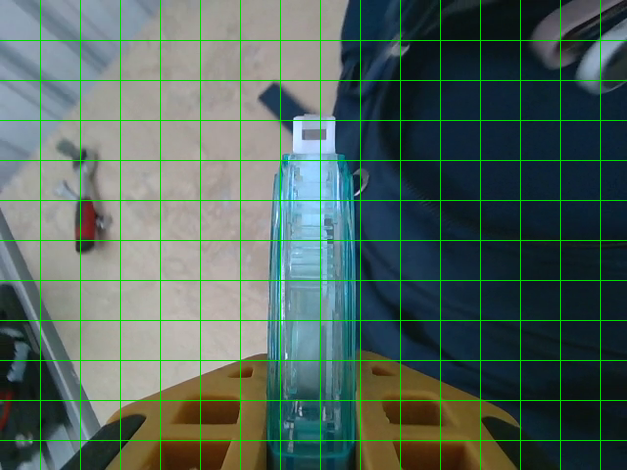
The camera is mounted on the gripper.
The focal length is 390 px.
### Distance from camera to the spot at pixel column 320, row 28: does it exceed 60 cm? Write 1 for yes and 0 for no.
0

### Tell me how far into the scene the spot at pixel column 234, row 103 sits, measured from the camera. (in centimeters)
40.2

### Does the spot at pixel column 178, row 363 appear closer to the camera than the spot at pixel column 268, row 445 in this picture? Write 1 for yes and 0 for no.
0

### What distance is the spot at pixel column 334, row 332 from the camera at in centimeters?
6.8

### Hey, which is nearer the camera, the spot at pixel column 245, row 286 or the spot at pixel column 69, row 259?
spot at pixel column 245, row 286

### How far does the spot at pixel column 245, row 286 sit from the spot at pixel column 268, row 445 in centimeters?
26.0

